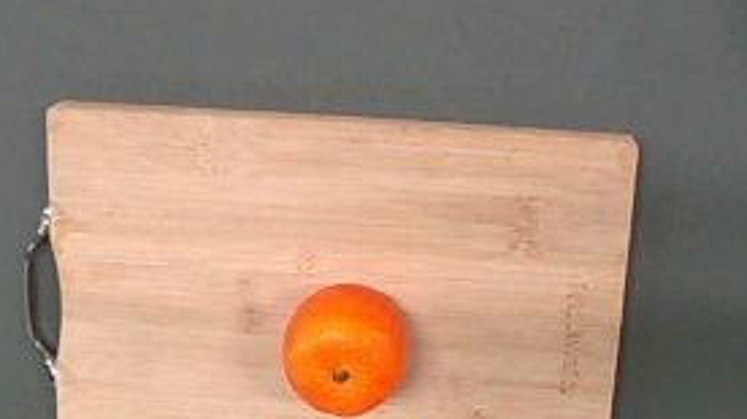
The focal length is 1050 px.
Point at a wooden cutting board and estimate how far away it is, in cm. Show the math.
Position in the image: (201, 217)
Edges: (60, 294), (619, 331)
Apparent span = √((619 − 60)² + (331 − 294)²) = 560 px
True span ≈ 32.4 cm
Depth = focal length × true span / apparent span = 1050 × 32.4 / 560 = 60.8 cm
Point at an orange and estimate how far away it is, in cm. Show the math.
Position in the image: (345, 339)
Edges: (345, 285), (345, 414)
Apparent span = 414 − 285 = 129 px
True span ≈ 6.9 cm
Depth = focal length × true span / apparent span = 1050 × 6.9 / 129 = 56.2 cm
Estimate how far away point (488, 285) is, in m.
0.594
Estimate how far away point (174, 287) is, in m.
0.608
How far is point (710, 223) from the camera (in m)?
0.590
